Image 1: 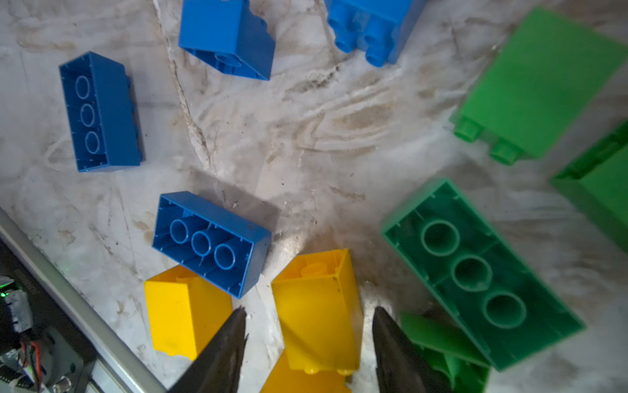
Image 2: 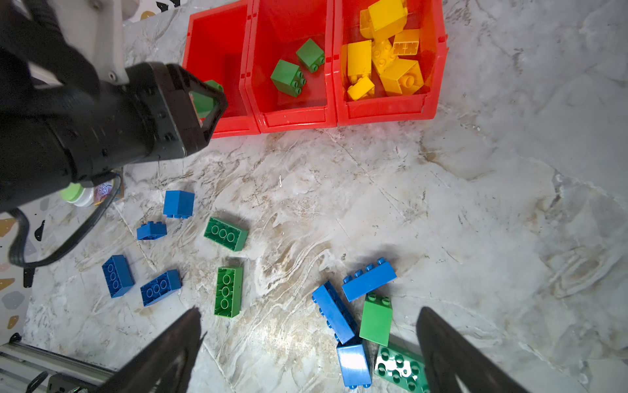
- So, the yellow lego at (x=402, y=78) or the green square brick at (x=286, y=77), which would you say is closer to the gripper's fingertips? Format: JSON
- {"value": "yellow lego"}
